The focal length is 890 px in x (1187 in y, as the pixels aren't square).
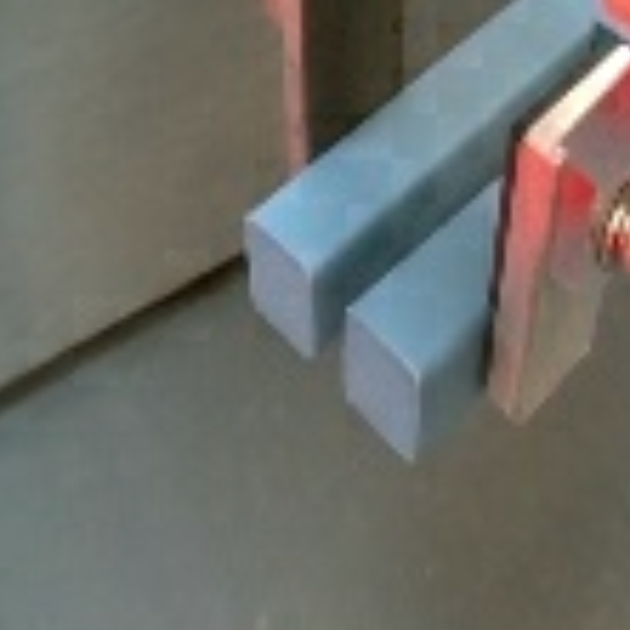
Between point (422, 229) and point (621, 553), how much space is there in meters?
0.115

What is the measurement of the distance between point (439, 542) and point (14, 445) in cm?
12.5

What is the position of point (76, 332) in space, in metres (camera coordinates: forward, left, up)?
(0.270, 0.070, -0.004)

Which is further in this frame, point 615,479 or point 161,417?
point 161,417

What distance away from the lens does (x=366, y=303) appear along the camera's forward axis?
0.130m

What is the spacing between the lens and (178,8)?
278 mm

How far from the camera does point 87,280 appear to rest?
0.271 meters

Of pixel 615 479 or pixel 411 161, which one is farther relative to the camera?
pixel 615 479

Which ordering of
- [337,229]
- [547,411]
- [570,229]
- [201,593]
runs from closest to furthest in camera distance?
[570,229] < [337,229] < [201,593] < [547,411]

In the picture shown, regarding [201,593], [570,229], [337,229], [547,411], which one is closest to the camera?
[570,229]

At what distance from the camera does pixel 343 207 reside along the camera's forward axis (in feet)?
0.453

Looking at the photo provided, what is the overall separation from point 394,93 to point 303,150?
1.9 cm

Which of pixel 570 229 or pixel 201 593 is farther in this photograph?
pixel 201 593

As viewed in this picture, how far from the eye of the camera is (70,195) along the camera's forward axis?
10.59 inches

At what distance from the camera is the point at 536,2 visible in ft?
0.563

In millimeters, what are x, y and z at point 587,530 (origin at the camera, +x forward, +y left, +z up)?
(229, -72, -43)

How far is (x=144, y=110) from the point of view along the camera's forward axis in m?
0.275

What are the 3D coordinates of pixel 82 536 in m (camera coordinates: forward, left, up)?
(0.243, 0.063, -0.045)

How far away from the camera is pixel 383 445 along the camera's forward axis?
25.0cm

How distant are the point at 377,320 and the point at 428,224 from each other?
2.5cm

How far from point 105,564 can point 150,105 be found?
4.10 inches

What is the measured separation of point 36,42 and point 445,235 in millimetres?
169

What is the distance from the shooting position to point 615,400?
25.1 centimetres
